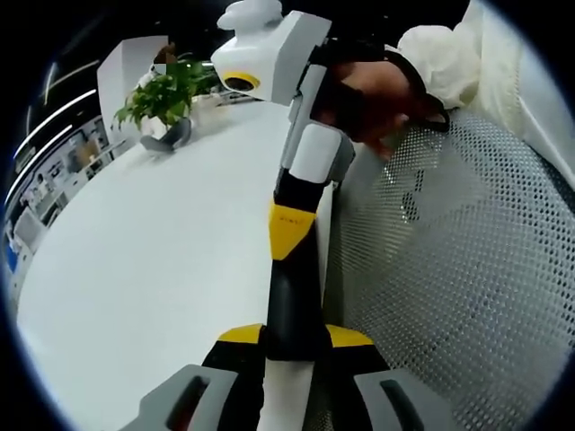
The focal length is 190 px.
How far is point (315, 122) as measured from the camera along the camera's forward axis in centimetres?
8.4

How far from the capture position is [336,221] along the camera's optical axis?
21.2cm

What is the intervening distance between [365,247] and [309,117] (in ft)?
0.38

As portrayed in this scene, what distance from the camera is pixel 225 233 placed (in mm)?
197

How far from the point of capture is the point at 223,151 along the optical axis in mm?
379

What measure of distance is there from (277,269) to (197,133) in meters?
0.59

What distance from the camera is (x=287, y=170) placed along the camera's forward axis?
0.323ft

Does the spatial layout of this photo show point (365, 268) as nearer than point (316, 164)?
No

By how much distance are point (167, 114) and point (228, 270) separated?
0.60 m

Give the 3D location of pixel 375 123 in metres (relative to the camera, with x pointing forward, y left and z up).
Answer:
(0.107, -0.054, 0.074)

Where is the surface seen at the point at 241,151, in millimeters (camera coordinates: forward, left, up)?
(368, 120, 170)

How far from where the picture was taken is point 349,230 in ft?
0.61

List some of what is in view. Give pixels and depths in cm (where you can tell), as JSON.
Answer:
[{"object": "white mesh chair", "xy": [449, 269]}, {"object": "potted plant", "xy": [166, 90]}, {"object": "black remote control", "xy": [292, 301], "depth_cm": 11.6}, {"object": "white table", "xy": [162, 251], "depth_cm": 17.7}]

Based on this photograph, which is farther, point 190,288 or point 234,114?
point 234,114

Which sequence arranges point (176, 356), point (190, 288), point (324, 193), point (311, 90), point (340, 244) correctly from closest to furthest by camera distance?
point (311, 90)
point (176, 356)
point (190, 288)
point (340, 244)
point (324, 193)

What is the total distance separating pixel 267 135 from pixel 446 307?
49.8cm

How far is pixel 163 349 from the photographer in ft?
0.34

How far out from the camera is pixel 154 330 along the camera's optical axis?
114 millimetres
